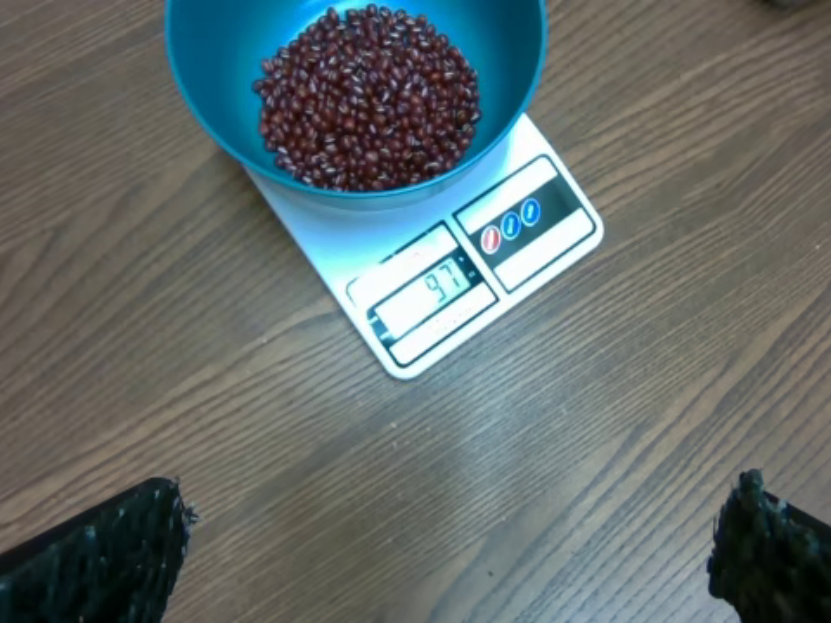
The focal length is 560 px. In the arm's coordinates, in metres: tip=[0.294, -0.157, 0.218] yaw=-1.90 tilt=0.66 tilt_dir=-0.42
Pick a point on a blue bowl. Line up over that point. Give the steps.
Blue bowl: pixel (225, 33)
Where the gripper would land: (429, 453)
Gap right in the image ≈ -0.106 m
Gap up in the image ≈ 0.206 m
Image right, in the arm's axes = (cos(yaw), sin(yaw)) = (cos(-1.90), sin(-1.90)) = (-0.323, -0.946)
Image up, in the arm's axes = (-sin(yaw), cos(yaw)) = (0.946, -0.323)
Move = gap right × image right + gap up × image up = -0.106 × (-0.323, -0.946) + 0.206 × (0.946, -0.323) = (0.229, 0.034) m
Target = tip + move = (0.294, -0.157) + (0.229, 0.034) = (0.523, -0.123) m
Distance to move = √(0.229² + 0.034²) = 0.232 m
Lined up before moving (within 0.02 m)? 0.232 ≥ 0.02, so no
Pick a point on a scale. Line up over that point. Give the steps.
Scale: pixel (430, 265)
Where the gripper would land: (429, 453)
Gap right in the image ≈ -0.001 m
Gap up in the image ≈ 0.103 m
Image right, in the arm's axes = (cos(yaw), sin(yaw)) = (cos(-1.90), sin(-1.90)) = (-0.323, -0.946)
Image up, in the arm's axes = (-sin(yaw), cos(yaw)) = (0.946, -0.323)
Move = gap right × image right + gap up × image up = -0.001 × (-0.323, -0.946) + 0.103 × (0.946, -0.323) = (0.098, -0.032) m
Target = tip + move = (0.294, -0.157) + (0.098, -0.032) = (0.392, -0.189) m
Distance to move = √(0.098² + (-0.032)²) = 0.103 m
Lined up before moving (within 0.02 m)? 0.103 ≥ 0.02, so no
